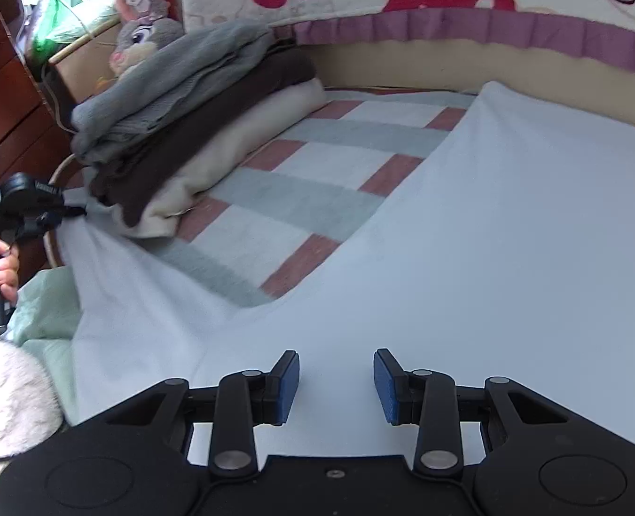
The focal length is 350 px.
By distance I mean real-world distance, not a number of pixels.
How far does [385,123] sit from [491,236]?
242 mm

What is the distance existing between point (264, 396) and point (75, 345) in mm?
259

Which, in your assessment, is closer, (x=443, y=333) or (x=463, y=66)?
(x=443, y=333)

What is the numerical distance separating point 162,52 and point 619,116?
53.7cm

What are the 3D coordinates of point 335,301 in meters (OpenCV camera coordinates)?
(0.012, 0.029, 0.236)

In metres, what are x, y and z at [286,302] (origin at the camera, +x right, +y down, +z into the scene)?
(-0.022, 0.031, 0.245)

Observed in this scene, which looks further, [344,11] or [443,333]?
[344,11]

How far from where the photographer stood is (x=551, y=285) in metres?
0.186

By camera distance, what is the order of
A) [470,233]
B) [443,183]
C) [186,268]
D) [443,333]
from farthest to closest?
[186,268], [443,183], [470,233], [443,333]

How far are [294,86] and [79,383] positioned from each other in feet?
1.502

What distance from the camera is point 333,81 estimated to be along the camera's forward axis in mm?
563

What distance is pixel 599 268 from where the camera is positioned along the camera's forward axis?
17.8cm

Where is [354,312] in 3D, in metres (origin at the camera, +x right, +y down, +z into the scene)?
(0.024, 0.035, 0.225)

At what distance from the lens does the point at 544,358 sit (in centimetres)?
15.9

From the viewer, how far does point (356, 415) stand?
0.568 ft

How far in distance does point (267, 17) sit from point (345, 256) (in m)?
0.539

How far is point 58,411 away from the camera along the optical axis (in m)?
0.213

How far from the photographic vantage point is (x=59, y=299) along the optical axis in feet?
1.204

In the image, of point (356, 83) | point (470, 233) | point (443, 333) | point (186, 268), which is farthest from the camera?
point (356, 83)

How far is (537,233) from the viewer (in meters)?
0.217

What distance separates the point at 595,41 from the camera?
0.228 metres

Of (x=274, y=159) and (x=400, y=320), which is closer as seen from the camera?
(x=400, y=320)

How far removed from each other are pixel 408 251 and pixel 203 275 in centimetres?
19.1
